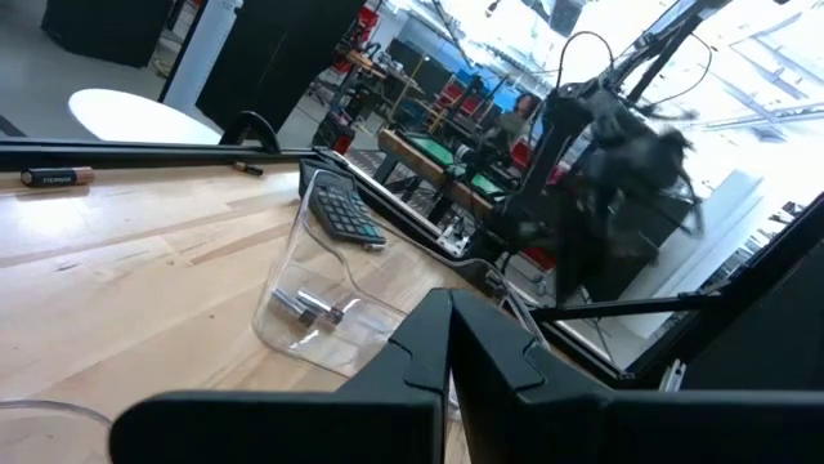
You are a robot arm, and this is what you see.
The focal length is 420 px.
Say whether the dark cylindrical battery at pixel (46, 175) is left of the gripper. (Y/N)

Y

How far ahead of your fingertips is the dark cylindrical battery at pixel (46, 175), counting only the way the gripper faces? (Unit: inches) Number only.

9.1

